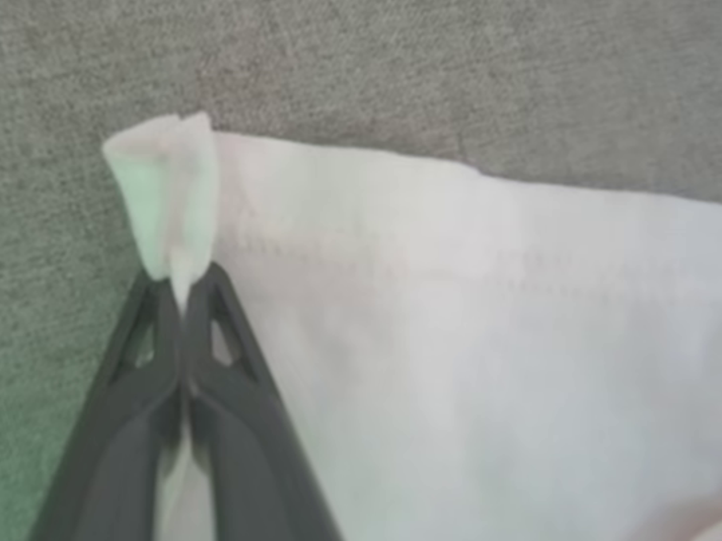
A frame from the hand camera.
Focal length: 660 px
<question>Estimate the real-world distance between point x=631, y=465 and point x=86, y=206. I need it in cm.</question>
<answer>11.2 cm</answer>
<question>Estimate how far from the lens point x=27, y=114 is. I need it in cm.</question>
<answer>10.3 cm</answer>
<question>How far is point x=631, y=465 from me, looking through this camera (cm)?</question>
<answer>14.3 cm</answer>
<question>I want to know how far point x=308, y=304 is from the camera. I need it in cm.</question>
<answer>11.7 cm</answer>
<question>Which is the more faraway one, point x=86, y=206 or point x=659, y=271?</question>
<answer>Point x=659, y=271</answer>
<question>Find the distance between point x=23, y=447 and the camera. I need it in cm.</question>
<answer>10.7 cm</answer>
